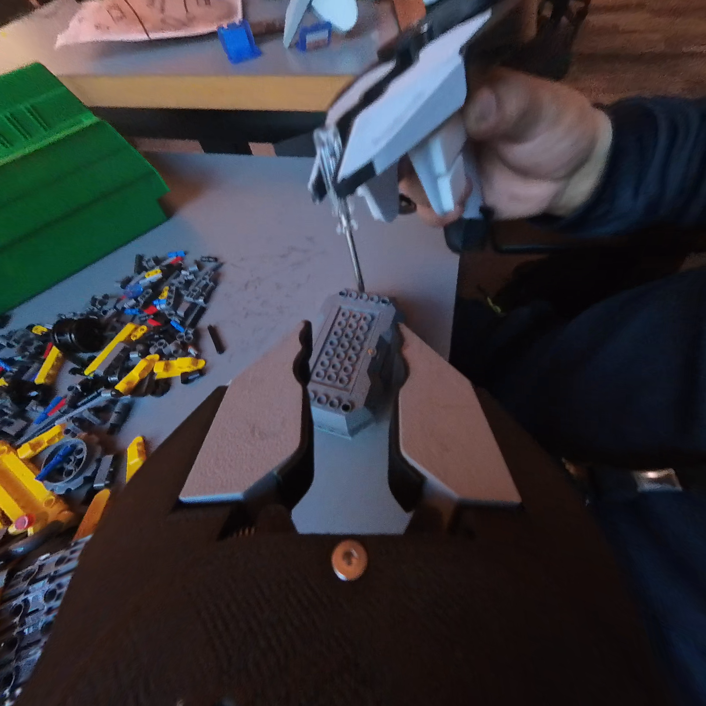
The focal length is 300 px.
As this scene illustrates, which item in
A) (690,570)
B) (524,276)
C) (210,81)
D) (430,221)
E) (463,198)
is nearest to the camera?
(690,570)

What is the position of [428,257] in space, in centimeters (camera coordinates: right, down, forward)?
(7.1, -9.0, 27.9)

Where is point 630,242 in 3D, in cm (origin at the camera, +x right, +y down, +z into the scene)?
(28.2, -11.3, 30.1)

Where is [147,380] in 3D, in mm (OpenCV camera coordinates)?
(-166, 22, 240)

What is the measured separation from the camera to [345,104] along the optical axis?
0.132 metres

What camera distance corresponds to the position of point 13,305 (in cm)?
29.3

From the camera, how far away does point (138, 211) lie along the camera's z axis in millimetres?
315

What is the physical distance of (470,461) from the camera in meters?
0.071

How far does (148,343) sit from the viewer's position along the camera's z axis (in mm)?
256

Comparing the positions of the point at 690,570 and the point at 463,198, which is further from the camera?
the point at 463,198

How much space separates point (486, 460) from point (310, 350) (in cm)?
8.2

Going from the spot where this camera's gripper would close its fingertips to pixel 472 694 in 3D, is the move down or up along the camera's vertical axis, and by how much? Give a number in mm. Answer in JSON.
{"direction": "down", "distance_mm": 58}

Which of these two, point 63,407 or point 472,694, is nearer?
point 472,694

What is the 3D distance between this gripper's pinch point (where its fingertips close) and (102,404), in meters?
0.218

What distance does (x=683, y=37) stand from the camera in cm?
178.5

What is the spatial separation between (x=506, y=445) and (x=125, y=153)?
1.250ft

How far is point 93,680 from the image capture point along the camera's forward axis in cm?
3.8

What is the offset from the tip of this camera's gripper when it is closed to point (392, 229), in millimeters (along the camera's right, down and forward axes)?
(41, -110, 149)

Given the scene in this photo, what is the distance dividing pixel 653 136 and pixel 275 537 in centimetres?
29.9

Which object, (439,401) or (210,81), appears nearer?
(439,401)

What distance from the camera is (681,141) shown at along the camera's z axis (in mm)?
190

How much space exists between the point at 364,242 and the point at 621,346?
21.9 centimetres

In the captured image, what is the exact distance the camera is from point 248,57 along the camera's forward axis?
1.084 ft

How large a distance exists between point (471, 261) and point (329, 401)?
113.1cm

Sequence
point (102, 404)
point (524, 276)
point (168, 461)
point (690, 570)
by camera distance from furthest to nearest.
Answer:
1. point (524, 276)
2. point (102, 404)
3. point (690, 570)
4. point (168, 461)

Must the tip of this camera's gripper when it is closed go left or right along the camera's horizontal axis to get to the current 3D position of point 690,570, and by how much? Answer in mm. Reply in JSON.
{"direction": "right", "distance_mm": 137}
